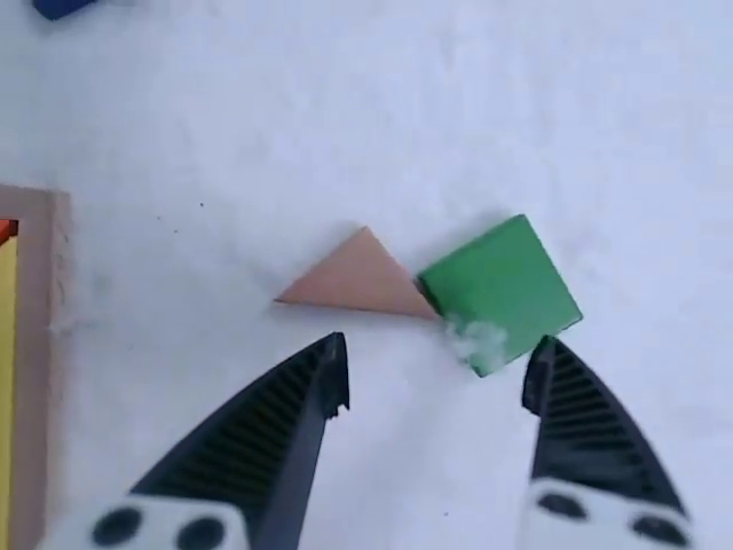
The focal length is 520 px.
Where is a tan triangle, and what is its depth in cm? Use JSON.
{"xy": [357, 281], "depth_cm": 15.0}
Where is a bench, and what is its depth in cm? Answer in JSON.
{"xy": [229, 138], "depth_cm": 15.2}
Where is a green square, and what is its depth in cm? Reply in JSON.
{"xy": [498, 292], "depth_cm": 15.2}
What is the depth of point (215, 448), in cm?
9.0
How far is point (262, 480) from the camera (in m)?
0.085
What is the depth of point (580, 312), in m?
0.152
